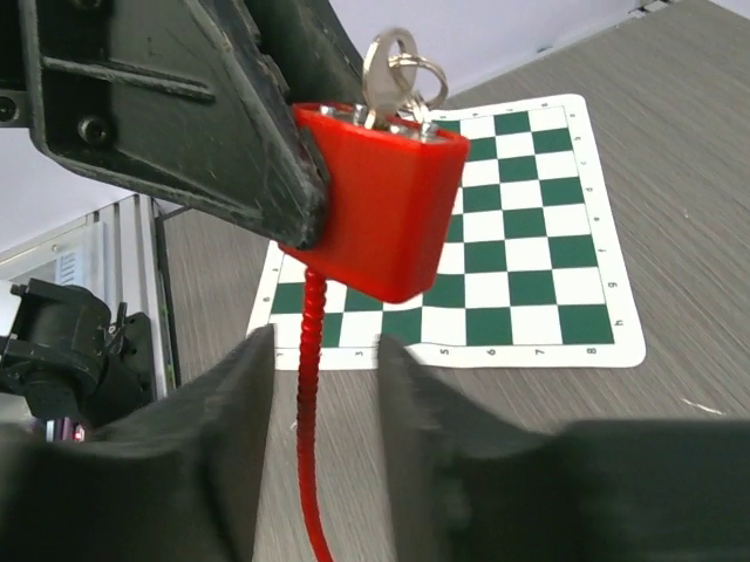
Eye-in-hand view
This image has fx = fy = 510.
Is the chessboard at column 526, row 305 less than 580 millimeters from where the fingers end? Answer yes or no. Yes.
How close are the fingertips to the padlock at column 395, row 163, distance-wise in mm? Use a full sentence. Distance from the claw tips to the padlock at column 395, row 163 is estimated at 75 millimeters.
